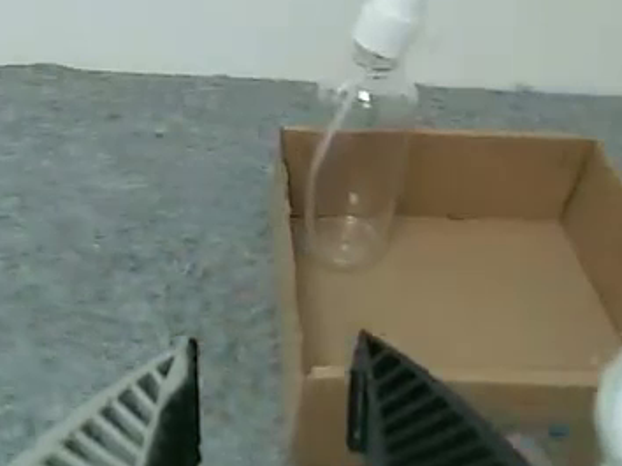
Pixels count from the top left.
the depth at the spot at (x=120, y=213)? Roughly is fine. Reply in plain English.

About 38cm from the camera.

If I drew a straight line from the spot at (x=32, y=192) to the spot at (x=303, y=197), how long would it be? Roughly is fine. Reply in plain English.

Looks like 13cm.

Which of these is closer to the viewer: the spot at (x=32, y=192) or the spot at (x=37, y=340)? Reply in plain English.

The closer one is the spot at (x=37, y=340).

